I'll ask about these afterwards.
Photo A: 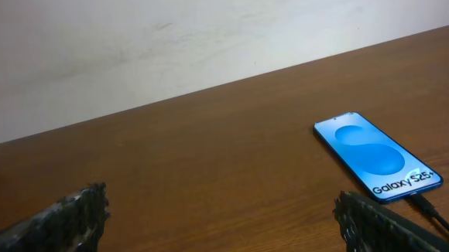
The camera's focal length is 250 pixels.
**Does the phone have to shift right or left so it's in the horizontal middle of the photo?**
left

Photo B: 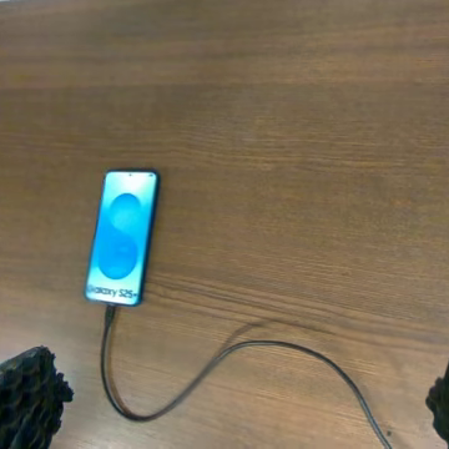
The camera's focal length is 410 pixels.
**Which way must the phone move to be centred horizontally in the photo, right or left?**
right

